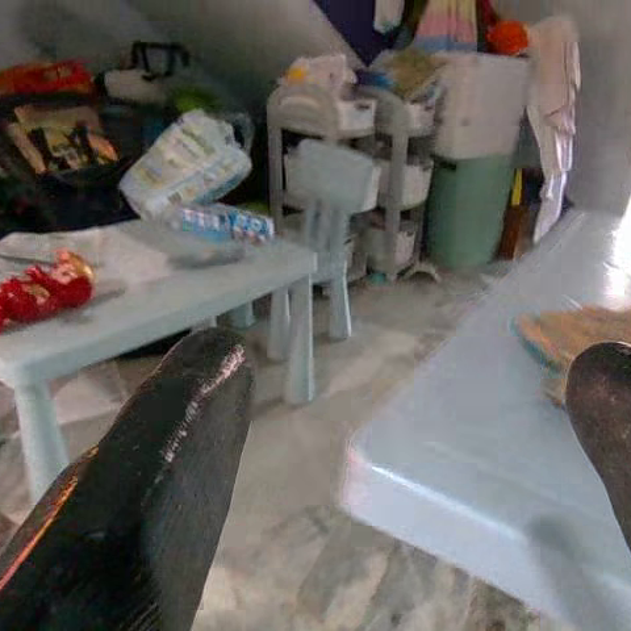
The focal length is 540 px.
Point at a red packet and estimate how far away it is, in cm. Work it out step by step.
Position in the image: (24, 292)
Opposite edges: (26, 270), (42, 319)
Apparent size = √((42 − 26)² + (319 − 270)²) = 52 px
Physical size ≈ 8.9 cm
Depth = focal length × physical size / apparent size = 540 × 8.9 / 52 = 92.4 cm
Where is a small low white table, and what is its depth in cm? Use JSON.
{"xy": [124, 295], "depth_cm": 100.9}
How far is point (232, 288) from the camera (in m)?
1.09
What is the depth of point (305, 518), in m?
1.13
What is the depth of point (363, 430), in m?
0.30
